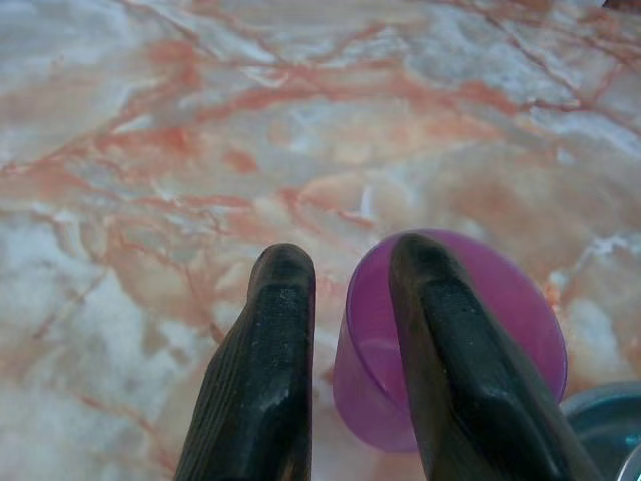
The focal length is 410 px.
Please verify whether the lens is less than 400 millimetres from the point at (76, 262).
Yes
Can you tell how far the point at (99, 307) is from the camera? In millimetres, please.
201 millimetres
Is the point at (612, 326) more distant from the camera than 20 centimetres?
Yes
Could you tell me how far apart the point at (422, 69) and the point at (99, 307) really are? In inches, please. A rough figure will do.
14 inches
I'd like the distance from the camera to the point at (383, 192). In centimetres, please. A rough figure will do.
28 centimetres
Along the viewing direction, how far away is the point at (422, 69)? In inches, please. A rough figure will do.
16 inches
